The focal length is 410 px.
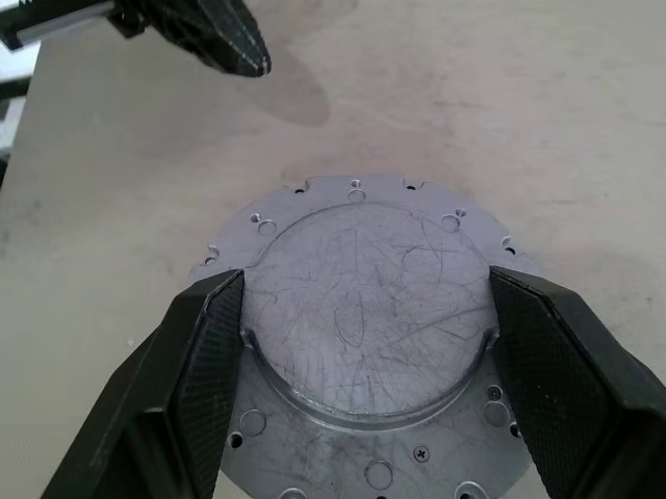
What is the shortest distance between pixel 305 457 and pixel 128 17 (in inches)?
7.26

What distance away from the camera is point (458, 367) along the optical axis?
3.39 inches

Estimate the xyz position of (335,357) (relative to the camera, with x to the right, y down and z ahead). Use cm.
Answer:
(0.2, 2.3, 8.8)

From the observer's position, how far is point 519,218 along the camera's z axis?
149mm

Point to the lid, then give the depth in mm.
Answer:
(364, 301), 95 mm

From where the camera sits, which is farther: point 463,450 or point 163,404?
point 463,450

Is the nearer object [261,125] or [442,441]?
[442,441]

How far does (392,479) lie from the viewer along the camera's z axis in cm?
7.7

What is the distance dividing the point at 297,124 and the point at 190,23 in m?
0.060

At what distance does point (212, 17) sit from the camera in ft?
0.472

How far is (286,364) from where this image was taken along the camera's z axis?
87mm

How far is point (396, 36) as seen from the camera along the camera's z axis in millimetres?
220

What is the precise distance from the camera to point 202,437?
0.067 meters

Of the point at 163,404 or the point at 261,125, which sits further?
the point at 261,125

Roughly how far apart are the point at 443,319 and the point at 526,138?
113 mm

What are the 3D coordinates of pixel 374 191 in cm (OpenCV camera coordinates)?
(1.3, -1.7, 11.6)

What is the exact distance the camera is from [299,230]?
0.109 m

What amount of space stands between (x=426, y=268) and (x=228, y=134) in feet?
0.417
